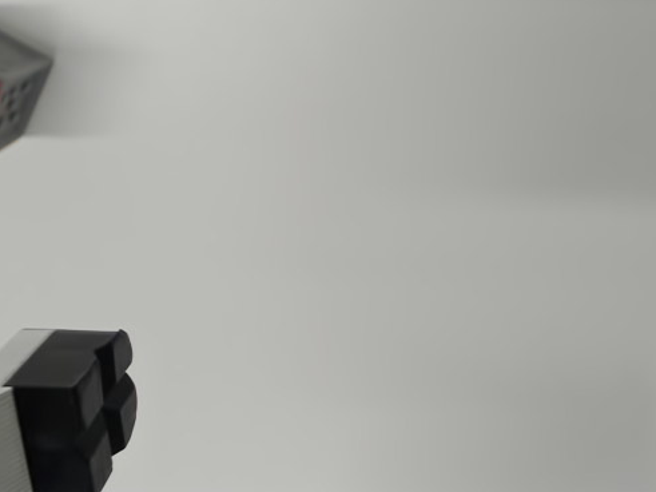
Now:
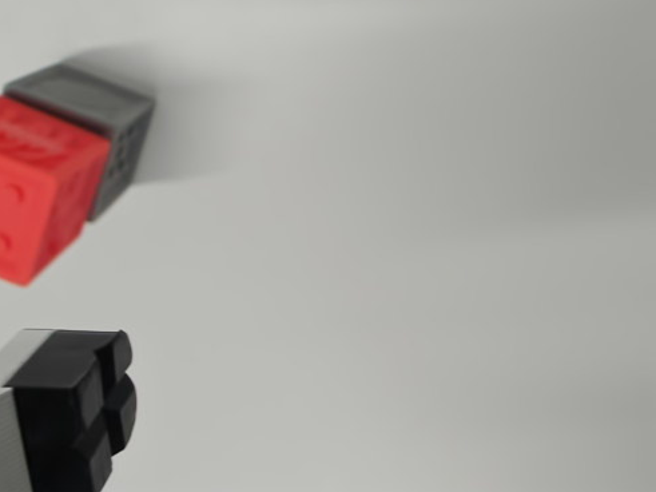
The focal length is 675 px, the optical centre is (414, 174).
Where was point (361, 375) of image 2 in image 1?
[228, 338]
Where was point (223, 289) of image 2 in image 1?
[104, 243]
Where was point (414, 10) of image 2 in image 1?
[304, 9]
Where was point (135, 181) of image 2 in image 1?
[26, 132]
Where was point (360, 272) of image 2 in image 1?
[234, 242]
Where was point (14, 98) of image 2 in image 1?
out of view
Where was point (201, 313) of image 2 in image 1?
[80, 263]
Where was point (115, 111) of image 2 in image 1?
[9, 65]
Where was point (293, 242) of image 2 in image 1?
[173, 208]
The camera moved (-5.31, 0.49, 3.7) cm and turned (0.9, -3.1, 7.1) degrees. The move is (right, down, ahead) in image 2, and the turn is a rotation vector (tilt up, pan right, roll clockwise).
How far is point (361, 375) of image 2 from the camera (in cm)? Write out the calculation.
Same point in image 1: (228, 338)
Lens distortion: small
Without the rotation = (228, 338) rotated by (-0.9, 3.1, -7.1) degrees = (288, 366)
Parallax in x = 288 - 361 = -73 px
Pixels from centre = 288 - 414 = -126 px
Depth = (focal length * move right - pixels from centre * move ahead) / parallax = (675 * (-5.31) - (-126) * 3.7) / (-73) = (-3584.25 - (-466.2)) / (-73) = -3118.05 / (-73) = 42.7 cm
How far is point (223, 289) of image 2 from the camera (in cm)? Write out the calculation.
Same point in image 1: (104, 243)
Lens distortion: small
Without the rotation = (104, 243) rotated by (-0.9, 3.1, -7.1) degrees = (158, 287)
Parallax in x = 158 - 223 = -65 px
Pixels from centre = 158 - 414 = -256 px
Depth = (focal length * move right - pixels from centre * move ahead) / parallax = (675 * (-5.31) - (-256) * 3.7) / (-65) = (-3584.25 - (-947.2)) / (-65) = -2637.05 / (-65) = 40.6 cm
